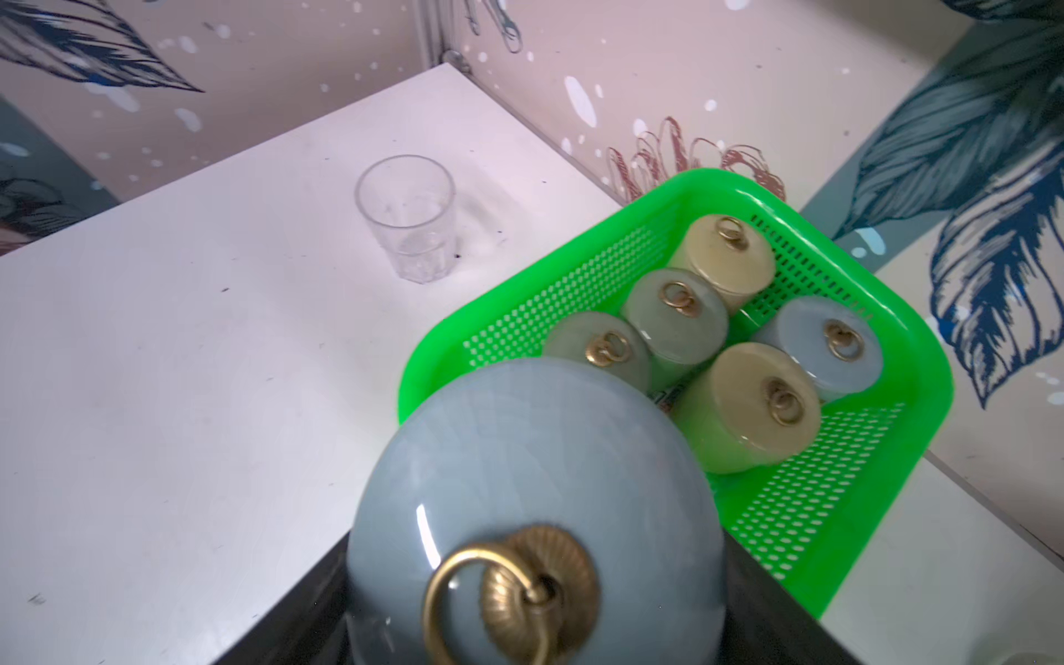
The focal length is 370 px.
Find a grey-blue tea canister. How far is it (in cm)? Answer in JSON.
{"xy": [537, 472], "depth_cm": 7.4}
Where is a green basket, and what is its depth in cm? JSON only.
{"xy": [803, 511], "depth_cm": 25.8}
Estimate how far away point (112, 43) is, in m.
0.366
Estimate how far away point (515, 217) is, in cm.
43.9
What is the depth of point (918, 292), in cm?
33.6
